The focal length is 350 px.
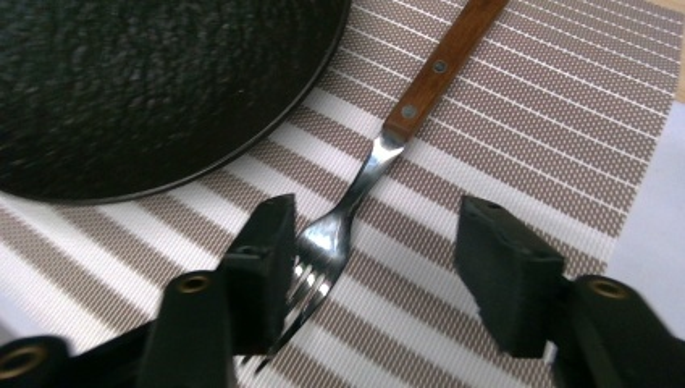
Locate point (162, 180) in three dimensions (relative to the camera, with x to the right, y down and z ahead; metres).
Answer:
(-0.071, -0.006, 0.138)

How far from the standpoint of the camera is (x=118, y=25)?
0.580ft

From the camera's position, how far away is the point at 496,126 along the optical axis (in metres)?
0.158

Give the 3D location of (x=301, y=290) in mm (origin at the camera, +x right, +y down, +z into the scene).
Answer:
(-16, 39, 143)

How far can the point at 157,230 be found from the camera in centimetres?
15.5

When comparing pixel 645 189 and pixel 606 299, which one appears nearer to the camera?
pixel 606 299

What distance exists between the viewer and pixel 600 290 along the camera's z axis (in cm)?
6.5

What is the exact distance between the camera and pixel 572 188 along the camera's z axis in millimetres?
148

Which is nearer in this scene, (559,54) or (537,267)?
(537,267)

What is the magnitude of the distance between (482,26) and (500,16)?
0.020 meters

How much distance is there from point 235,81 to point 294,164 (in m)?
0.046

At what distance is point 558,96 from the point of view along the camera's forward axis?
16.0 cm

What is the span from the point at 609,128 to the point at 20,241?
10.61 inches

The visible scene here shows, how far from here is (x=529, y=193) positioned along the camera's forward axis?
149 millimetres

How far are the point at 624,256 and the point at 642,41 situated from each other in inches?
4.17

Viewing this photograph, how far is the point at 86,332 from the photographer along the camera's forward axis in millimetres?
145

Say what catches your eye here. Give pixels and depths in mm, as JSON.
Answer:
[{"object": "fork", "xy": [348, 219], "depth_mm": 148}]

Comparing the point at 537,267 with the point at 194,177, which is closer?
the point at 537,267
